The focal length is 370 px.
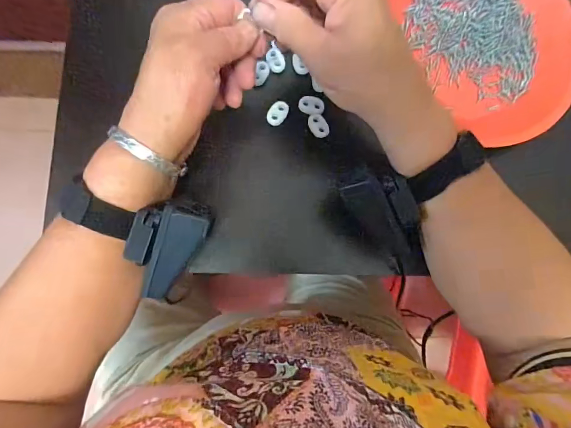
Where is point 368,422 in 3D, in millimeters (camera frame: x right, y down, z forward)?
(44, 109, 193)

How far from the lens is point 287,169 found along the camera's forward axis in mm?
343

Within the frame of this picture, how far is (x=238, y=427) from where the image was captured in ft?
0.667

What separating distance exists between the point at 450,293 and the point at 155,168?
0.240m

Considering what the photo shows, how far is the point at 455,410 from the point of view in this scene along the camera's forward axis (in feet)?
0.696

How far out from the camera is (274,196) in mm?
348

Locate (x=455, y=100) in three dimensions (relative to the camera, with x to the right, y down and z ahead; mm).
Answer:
(156, -104, 336)

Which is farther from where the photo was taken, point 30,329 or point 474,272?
point 474,272

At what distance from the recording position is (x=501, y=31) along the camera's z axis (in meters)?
0.343

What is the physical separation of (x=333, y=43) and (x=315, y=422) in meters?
0.225

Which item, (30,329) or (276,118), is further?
(276,118)

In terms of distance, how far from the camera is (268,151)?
1.122ft

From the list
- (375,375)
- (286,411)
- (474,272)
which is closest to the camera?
(286,411)

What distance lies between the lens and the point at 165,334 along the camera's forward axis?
0.499 metres

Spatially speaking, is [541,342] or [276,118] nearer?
[541,342]

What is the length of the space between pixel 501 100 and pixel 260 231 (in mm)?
251

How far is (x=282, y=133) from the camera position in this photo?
13.33 inches

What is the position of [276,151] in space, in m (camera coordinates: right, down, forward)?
(-0.008, -0.058, 0.342)

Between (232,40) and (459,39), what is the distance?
0.756 ft

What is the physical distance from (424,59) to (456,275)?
197 millimetres

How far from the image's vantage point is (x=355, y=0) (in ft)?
0.706

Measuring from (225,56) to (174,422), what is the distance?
0.218 m

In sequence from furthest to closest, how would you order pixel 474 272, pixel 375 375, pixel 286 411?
pixel 474 272
pixel 375 375
pixel 286 411
